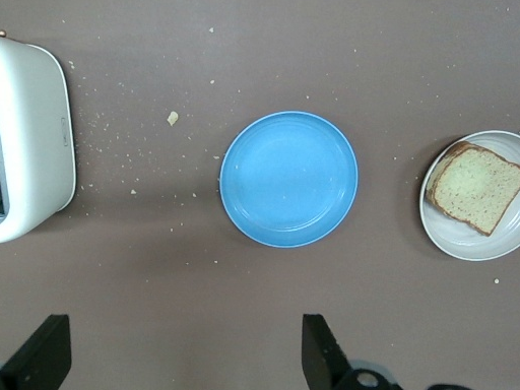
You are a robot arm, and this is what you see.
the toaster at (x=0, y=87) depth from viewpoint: 15.5 inches.
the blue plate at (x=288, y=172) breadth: 7.9 inches.
